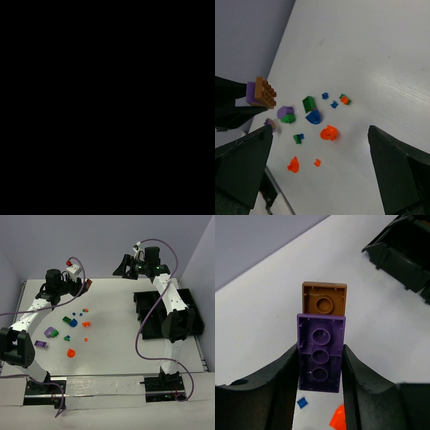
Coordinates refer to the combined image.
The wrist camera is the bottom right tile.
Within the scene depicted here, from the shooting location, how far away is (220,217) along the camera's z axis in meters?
0.331

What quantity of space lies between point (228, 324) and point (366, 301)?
1.027 ft

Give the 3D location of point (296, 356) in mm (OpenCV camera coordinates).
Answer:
(-17, 23, 125)

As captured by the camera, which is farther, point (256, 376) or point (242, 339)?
point (242, 339)

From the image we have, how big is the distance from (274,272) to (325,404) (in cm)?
32.3

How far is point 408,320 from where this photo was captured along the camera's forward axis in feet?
1.398

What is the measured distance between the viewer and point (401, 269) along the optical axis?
16.85 inches

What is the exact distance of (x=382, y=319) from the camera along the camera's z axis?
1.393ft

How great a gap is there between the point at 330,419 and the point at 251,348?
0.209m

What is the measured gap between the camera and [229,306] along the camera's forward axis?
0.423m

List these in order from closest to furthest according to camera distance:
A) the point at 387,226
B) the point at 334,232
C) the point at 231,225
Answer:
1. the point at 231,225
2. the point at 387,226
3. the point at 334,232

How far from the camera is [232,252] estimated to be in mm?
396

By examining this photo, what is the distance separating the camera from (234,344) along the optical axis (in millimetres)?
390

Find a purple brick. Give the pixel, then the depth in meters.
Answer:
(320, 362), 0.130 meters

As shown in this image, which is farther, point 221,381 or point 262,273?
point 262,273

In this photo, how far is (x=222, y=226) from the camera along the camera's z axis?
1.130 feet

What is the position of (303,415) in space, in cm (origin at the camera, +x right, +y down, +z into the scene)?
(-3.5, 17.3, 34.4)

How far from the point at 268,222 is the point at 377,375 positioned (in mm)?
430

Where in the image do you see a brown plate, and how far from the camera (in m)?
(324,298), 0.136 m
